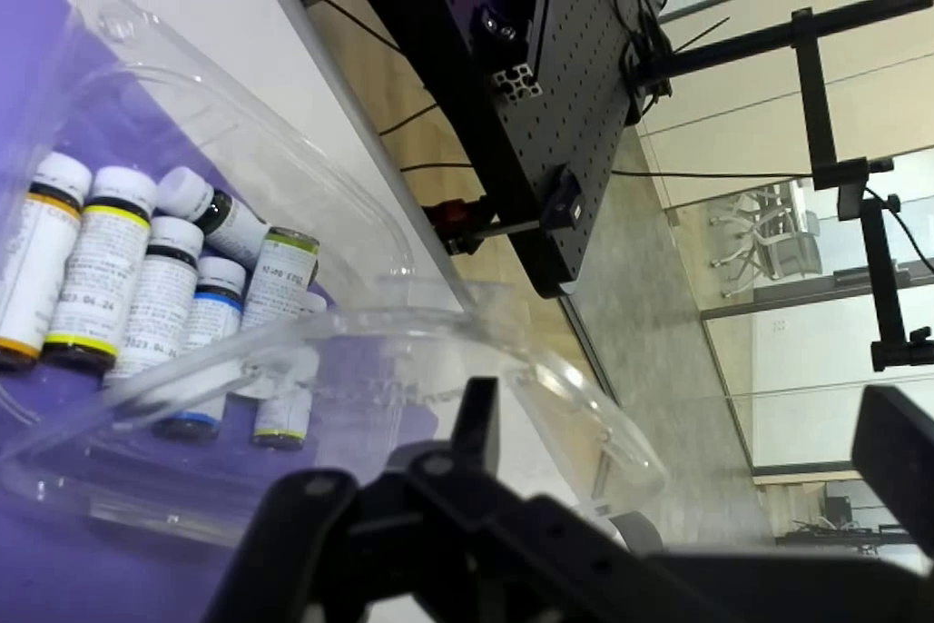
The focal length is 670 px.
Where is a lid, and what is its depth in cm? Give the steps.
Position in the image: (184, 189)
Edges: (177, 215), (192, 170)
Size in the image = √((192 − 177)² + (215 − 170)²) = 47 px
True size ≈ 2.1 cm
Depth = focal length × true size / size in the image = 670 × 2.1 / 47 = 29.9 cm
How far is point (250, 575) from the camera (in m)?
0.09
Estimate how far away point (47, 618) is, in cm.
23.2
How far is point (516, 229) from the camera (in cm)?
55.8
